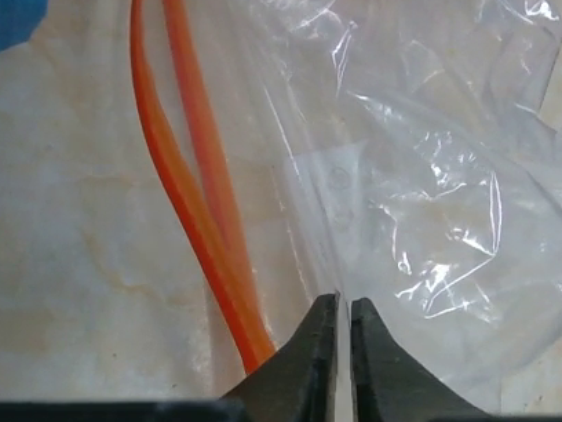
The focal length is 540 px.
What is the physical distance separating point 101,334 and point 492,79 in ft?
0.79

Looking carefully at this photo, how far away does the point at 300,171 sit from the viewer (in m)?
0.22

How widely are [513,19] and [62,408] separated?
340mm

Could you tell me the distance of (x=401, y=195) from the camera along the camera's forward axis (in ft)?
0.81

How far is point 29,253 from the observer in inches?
6.98

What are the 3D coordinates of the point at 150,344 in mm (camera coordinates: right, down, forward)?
(-46, 47, 194)

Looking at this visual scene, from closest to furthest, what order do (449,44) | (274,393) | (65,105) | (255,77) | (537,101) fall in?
1. (274,393)
2. (65,105)
3. (255,77)
4. (449,44)
5. (537,101)

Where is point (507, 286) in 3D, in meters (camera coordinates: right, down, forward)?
(0.123, 0.041, 0.279)

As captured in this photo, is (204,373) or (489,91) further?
(489,91)

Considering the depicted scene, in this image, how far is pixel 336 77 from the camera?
0.786 feet

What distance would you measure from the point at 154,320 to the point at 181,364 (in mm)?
19

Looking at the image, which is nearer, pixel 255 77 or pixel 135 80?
pixel 135 80

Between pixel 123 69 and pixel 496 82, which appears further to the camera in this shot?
pixel 496 82

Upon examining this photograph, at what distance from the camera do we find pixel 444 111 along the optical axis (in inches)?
10.72

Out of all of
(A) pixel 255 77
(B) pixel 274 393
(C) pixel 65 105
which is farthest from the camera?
(A) pixel 255 77

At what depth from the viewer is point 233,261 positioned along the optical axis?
8.26 inches

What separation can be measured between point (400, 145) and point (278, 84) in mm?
65

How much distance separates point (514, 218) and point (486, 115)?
0.06 m

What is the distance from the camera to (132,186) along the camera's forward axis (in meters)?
0.20

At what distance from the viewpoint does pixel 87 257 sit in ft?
0.61

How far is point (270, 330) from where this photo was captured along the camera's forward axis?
0.22m

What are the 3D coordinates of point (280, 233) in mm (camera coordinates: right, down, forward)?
(0, 9, 222)
